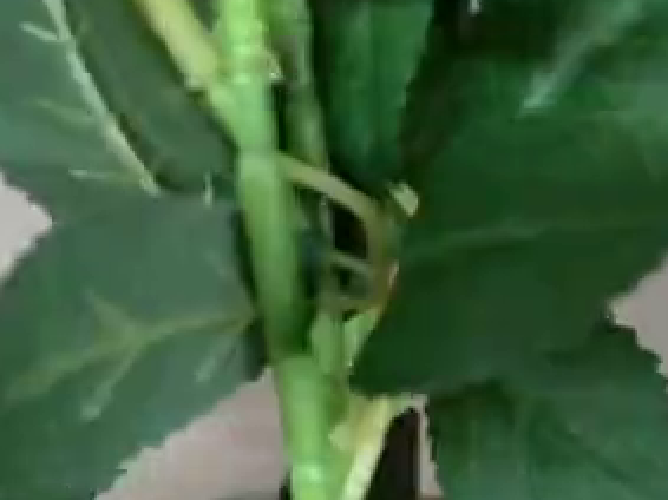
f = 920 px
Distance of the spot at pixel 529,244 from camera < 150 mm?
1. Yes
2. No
1
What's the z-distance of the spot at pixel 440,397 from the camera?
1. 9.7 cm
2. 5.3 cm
1
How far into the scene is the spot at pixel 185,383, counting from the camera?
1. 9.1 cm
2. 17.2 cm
1
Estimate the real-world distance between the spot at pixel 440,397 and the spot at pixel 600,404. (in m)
0.018 m
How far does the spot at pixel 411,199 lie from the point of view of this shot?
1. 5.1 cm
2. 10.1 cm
2
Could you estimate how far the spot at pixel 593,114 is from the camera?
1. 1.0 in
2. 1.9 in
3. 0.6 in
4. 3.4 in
4
